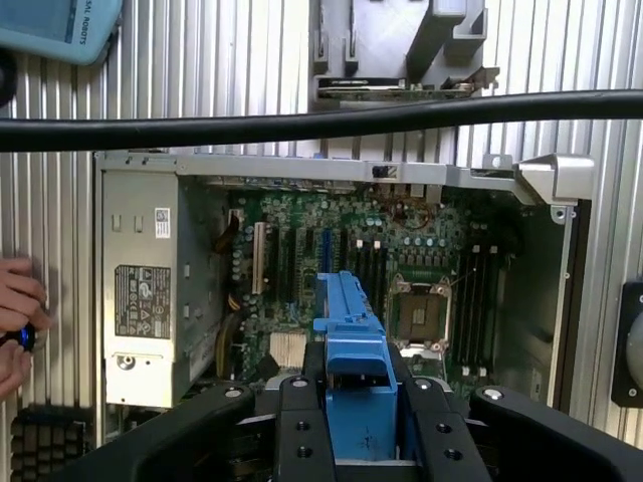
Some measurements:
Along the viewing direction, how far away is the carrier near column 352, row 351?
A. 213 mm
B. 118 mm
B. 118 mm
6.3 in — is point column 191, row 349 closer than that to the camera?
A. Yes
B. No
B. No
